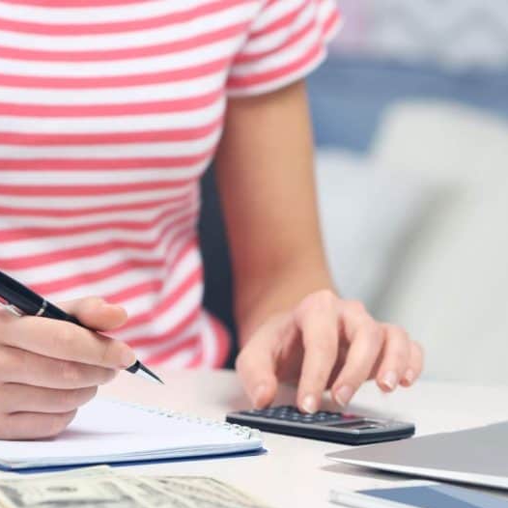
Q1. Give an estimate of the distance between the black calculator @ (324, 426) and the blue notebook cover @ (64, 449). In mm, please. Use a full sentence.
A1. Going straight from the black calculator @ (324, 426) to the blue notebook cover @ (64, 449) covers 178 mm.

